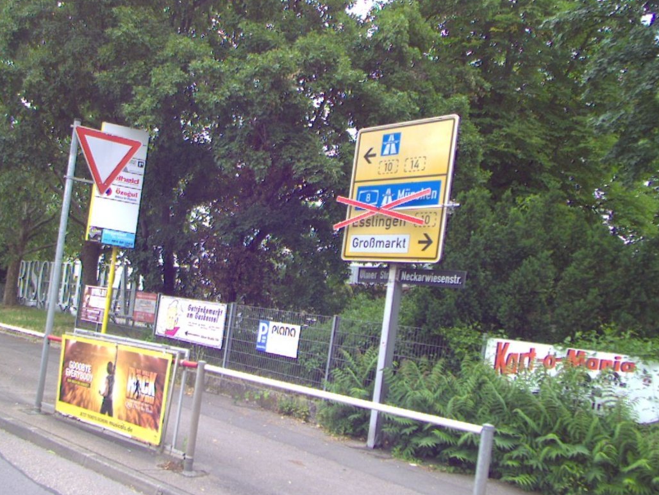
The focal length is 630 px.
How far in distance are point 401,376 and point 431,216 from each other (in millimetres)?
2351

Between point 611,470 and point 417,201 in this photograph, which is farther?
point 417,201

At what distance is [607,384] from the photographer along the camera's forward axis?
6.95 m

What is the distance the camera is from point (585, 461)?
21.7ft

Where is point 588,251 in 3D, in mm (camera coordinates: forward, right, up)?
(9299, 3510, -86)

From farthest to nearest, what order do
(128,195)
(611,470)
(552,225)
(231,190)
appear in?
(231,190), (128,195), (552,225), (611,470)

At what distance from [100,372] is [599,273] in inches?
236

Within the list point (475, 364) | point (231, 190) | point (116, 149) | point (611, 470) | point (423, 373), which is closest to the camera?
point (611, 470)

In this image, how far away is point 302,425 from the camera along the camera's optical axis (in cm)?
924

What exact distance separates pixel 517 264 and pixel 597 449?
8.93 ft

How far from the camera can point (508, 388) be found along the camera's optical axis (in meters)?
7.52

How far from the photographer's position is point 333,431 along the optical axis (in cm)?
890

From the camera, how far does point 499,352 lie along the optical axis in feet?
26.0

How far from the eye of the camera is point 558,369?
7.48 m

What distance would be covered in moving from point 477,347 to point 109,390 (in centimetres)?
457

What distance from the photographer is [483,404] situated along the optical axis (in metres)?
7.85

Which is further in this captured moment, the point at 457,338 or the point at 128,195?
the point at 128,195

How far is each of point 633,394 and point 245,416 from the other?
16.6 ft

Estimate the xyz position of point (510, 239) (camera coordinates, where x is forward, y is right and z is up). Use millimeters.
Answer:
(8548, 2284, 71)

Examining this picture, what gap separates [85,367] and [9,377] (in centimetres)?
436

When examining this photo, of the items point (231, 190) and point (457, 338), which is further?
point (231, 190)

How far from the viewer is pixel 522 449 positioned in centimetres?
700

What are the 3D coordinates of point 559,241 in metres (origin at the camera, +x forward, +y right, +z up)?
(9.36, 3.15, 0.06)
